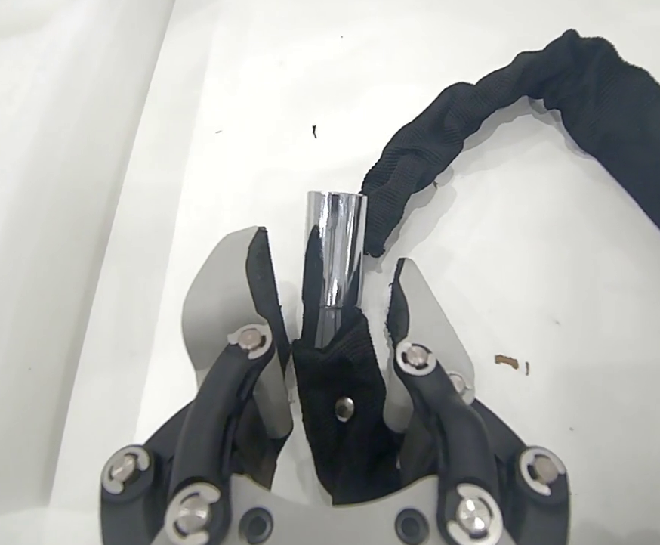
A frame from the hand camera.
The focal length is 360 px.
Between the point at (619, 109) and the snap at pixel (343, 406), which is further from where the shot was taken? -> The point at (619, 109), by depth.
Which is closer: the point at (470, 497), the point at (1, 314)? -> It looks like the point at (470, 497) is nearer.
Range to the chrome cylinder at pixel (334, 252)? Round it. -> 11 cm.
Which one's further back, the point at (550, 21) or the point at (586, 154)? -> The point at (550, 21) lies farther out.
